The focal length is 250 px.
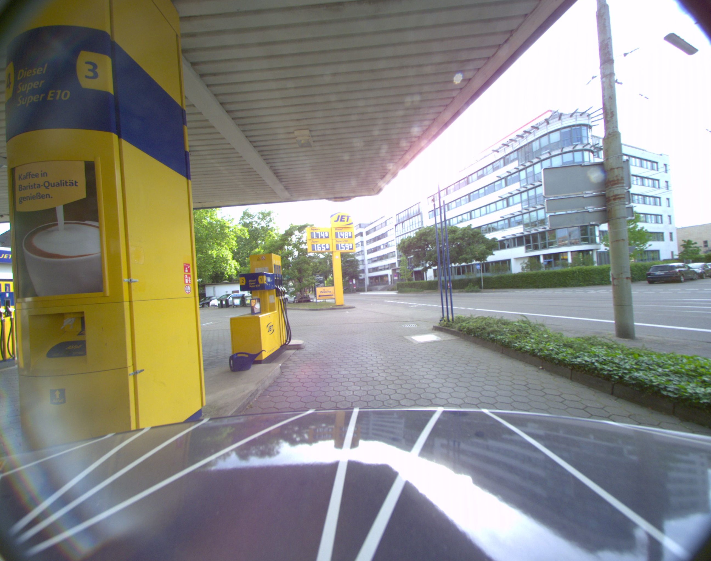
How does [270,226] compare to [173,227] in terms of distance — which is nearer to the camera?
[173,227]

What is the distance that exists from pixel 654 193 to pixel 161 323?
69.2m

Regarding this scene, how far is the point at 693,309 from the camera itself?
32.7 ft

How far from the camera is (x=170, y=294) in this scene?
246 cm

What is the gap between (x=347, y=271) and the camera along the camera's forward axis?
209 ft

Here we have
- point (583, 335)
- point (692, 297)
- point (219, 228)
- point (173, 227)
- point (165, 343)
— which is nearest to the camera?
point (165, 343)

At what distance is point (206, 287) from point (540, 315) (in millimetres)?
38202

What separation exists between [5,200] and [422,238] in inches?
1357

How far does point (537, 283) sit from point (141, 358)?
3212cm

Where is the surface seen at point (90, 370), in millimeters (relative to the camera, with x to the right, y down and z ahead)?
(-1899, 622, 1781)

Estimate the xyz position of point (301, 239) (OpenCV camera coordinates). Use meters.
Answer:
(-6.27, -5.01, 28.42)

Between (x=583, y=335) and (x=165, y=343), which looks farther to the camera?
(x=583, y=335)

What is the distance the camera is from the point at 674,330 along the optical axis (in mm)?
7222

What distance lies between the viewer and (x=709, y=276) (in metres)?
23.6

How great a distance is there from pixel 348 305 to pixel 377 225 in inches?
2217

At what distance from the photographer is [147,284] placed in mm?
2190

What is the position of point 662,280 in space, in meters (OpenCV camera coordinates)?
(25.68, -0.20, 20.99)

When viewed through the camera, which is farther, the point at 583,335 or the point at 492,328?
the point at 583,335

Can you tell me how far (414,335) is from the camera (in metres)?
8.32

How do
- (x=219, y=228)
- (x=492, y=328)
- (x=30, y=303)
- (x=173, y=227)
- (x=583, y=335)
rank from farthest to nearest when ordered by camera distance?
(x=219, y=228) > (x=583, y=335) > (x=492, y=328) > (x=173, y=227) > (x=30, y=303)

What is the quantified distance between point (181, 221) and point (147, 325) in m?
1.13

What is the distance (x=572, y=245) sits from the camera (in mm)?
30901

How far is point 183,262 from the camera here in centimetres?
267
